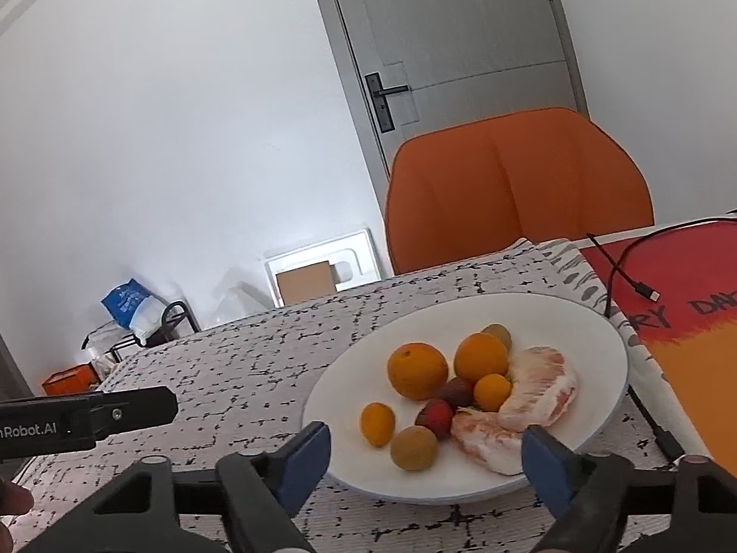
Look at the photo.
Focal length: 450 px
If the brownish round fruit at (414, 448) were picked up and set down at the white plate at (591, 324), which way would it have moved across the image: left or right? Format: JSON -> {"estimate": "right"}
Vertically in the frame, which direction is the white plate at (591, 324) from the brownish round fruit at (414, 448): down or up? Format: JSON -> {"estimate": "up"}
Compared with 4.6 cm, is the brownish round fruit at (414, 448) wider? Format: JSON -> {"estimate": false}
